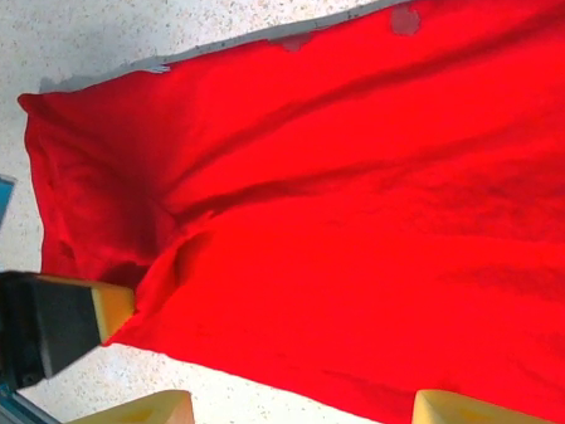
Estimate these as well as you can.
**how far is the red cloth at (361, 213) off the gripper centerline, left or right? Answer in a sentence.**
With respect to the gripper tips, the lateral displacement of the red cloth at (361, 213) is 0.033 m to the right.

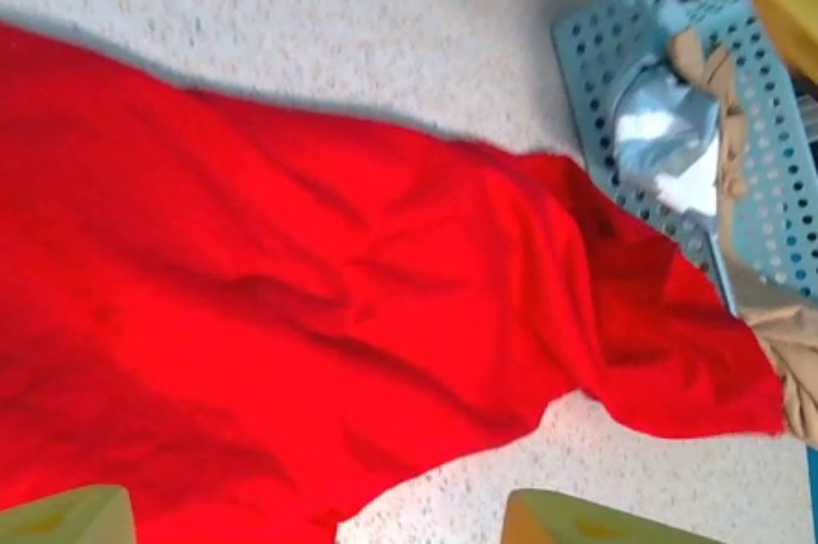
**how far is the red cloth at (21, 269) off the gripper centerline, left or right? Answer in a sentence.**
With respect to the gripper tips, the lateral displacement of the red cloth at (21, 269) is 0.119 m to the left.

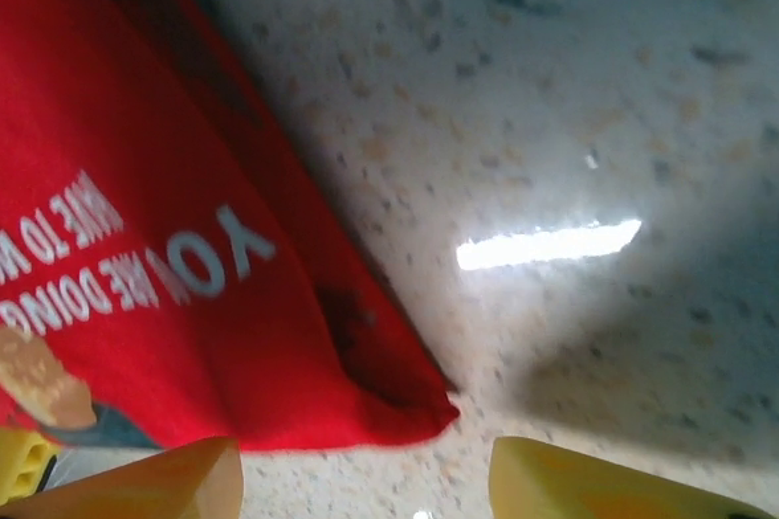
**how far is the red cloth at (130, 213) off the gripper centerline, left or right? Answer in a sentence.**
With respect to the gripper tips, the lateral displacement of the red cloth at (130, 213) is 0.037 m to the left.

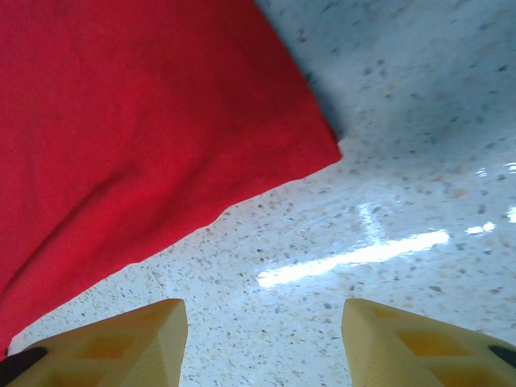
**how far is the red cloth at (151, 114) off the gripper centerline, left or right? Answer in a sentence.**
With respect to the gripper tips, the lateral displacement of the red cloth at (151, 114) is 0.051 m to the left.

